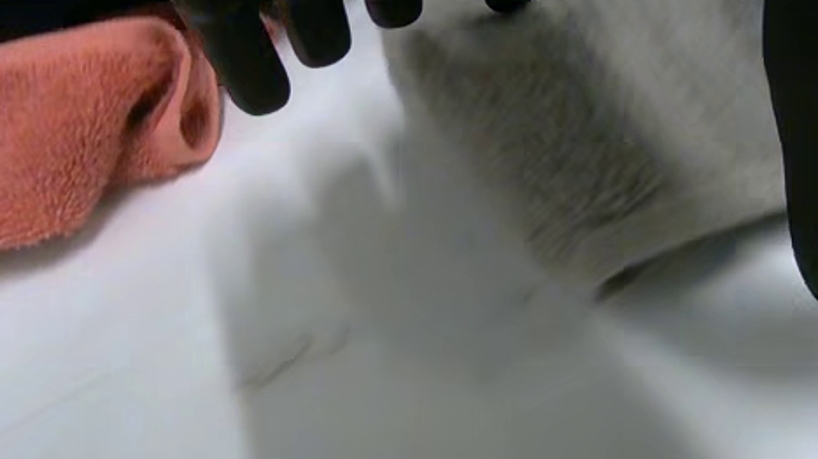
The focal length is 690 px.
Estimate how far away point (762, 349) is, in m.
0.156
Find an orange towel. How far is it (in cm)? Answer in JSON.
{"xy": [65, 116], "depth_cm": 19.6}
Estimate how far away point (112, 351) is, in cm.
18.3
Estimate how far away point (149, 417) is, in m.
0.170
